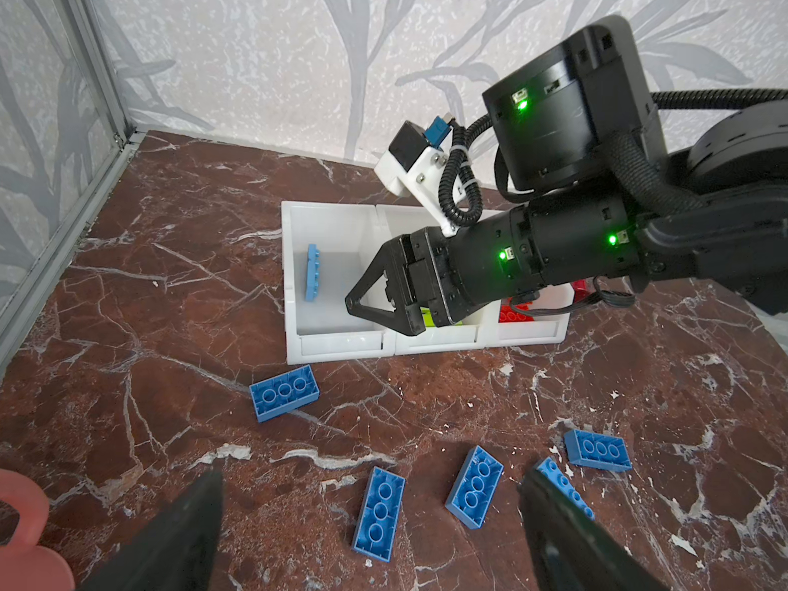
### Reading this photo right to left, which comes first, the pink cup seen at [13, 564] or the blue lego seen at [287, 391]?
the blue lego

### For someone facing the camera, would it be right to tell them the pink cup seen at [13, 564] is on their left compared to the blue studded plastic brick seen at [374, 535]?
no

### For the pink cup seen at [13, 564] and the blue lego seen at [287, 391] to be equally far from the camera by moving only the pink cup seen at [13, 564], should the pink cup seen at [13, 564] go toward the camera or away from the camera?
away from the camera

